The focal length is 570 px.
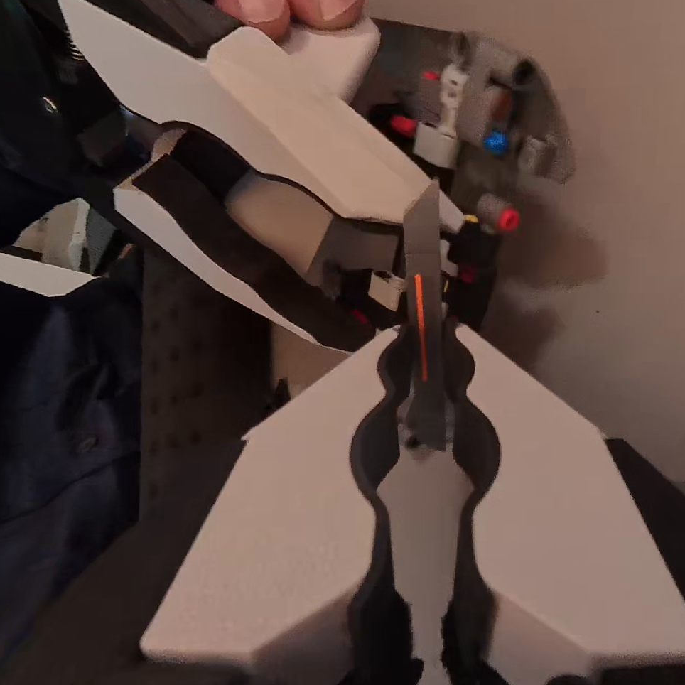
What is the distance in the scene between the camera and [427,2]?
229 mm

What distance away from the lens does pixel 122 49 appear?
143mm

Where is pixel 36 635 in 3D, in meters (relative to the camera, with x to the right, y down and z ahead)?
(-0.034, 0.034, 0.068)

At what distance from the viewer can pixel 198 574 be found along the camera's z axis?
73mm

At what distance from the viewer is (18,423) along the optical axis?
1.208 feet

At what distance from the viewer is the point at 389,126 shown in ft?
0.521

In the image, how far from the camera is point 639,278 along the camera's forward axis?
0.477ft

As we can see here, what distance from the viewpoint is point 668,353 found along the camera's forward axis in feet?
0.446

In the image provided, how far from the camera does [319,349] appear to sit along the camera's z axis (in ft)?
0.809

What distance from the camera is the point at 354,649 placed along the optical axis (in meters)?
0.070
